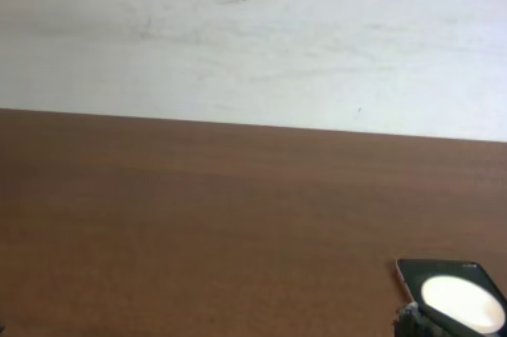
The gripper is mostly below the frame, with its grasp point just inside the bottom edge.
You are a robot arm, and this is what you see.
Input: How much distance separates the camera from the phone? Report lengths in inches.
Output: It's 13.4in away.
Input: The phone: left or right of the hand?
Output: My answer: right.
